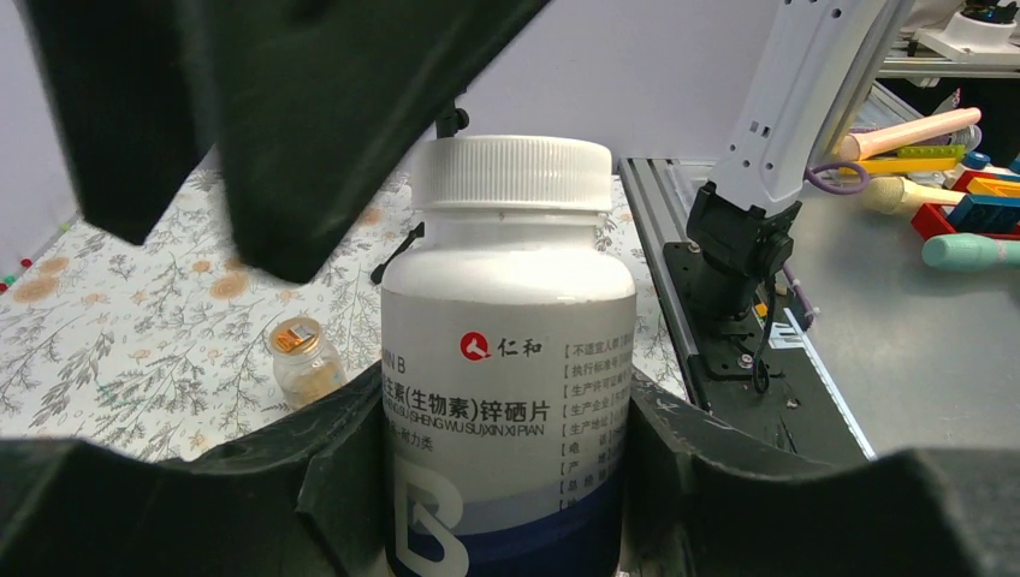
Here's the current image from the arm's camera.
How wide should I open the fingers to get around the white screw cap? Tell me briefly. Maybe 0.5 inches.
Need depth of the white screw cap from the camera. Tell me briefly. It's roughly 3.4 inches from the lens.
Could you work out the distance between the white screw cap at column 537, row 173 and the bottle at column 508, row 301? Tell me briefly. Roughly 0.9 inches.
